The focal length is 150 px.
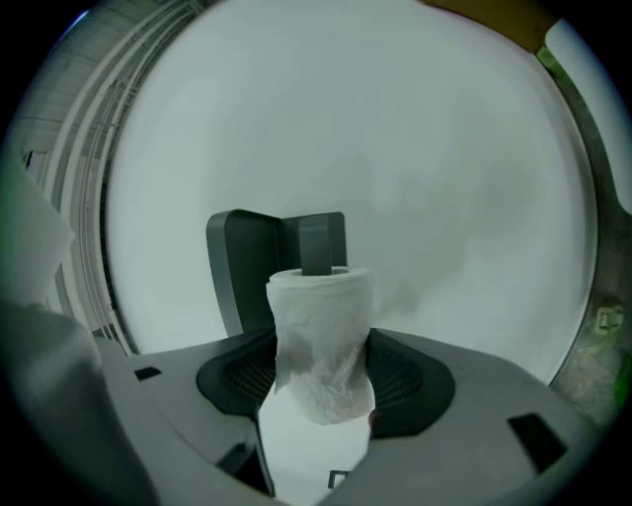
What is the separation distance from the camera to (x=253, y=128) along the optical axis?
0.185m

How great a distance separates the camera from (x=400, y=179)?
0.532ft

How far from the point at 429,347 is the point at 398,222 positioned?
0.150 m

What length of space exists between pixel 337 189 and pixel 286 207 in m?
0.069

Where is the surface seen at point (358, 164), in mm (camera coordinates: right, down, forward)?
(53, -112, 168)

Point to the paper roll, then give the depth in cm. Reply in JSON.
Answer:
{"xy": [321, 317], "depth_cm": 7.5}

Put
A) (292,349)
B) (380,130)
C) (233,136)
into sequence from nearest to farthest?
(292,349) < (380,130) < (233,136)

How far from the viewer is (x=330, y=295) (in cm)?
7.6

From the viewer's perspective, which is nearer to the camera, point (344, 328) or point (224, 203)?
point (344, 328)

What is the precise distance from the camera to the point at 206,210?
217mm

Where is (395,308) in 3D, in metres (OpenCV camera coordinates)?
(0.107, 0.076, 0.184)

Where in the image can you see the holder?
(247, 266)

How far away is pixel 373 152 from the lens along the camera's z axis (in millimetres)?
163

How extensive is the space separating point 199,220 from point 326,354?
284mm

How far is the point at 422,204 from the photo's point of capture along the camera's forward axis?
0.161 m

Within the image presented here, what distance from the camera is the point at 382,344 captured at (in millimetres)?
69

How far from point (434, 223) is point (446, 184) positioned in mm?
58

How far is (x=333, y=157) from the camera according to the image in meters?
0.172

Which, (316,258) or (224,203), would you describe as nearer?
(316,258)
